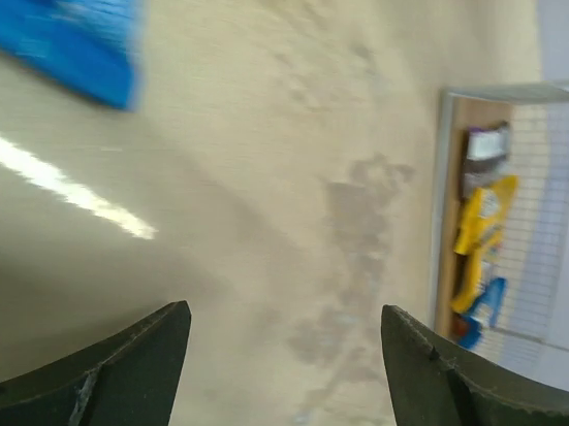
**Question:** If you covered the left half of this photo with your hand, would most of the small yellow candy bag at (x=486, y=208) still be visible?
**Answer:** Yes

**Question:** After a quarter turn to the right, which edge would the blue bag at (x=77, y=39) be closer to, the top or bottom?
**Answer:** Top

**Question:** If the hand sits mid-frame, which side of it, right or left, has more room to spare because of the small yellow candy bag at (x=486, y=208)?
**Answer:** Left

